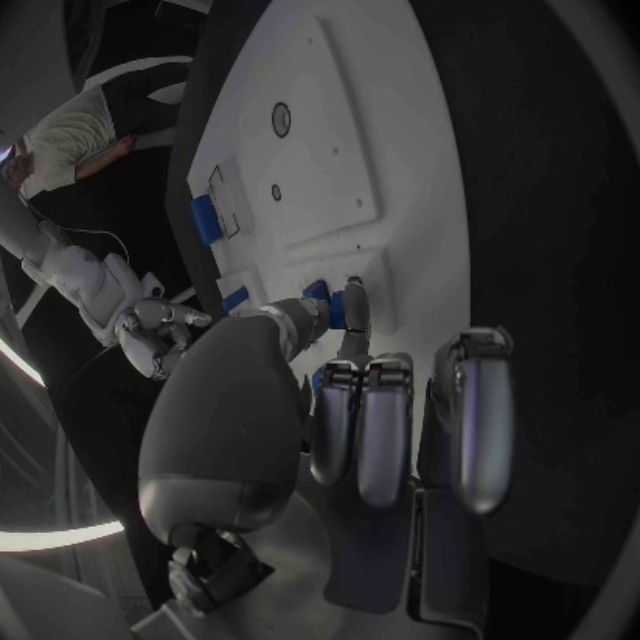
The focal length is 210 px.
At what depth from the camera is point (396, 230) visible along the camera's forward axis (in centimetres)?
12.5

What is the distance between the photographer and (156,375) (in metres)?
0.247

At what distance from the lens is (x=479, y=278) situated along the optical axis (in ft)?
0.337

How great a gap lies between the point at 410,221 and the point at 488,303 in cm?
6.1

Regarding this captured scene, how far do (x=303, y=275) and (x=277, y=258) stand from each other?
0.161ft

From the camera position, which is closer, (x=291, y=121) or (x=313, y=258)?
(x=291, y=121)

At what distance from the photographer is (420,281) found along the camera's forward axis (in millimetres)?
128

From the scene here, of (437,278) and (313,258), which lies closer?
(437,278)

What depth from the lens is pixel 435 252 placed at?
114mm

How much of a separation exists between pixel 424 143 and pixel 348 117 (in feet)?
0.147

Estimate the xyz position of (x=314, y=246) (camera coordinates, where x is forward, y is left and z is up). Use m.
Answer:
(0.179, 0.004, 0.051)

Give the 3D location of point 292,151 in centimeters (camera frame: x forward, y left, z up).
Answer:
(14.0, 1.9, 10.1)

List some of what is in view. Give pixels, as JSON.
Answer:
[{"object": "small blue peg", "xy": [333, 305]}]

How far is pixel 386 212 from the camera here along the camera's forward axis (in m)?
0.125

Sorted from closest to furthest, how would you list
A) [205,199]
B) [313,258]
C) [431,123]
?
[431,123], [313,258], [205,199]

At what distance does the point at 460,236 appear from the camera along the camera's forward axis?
10.0cm

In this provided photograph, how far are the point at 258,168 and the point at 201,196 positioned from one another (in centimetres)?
15.0

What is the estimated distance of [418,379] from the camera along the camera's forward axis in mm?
158
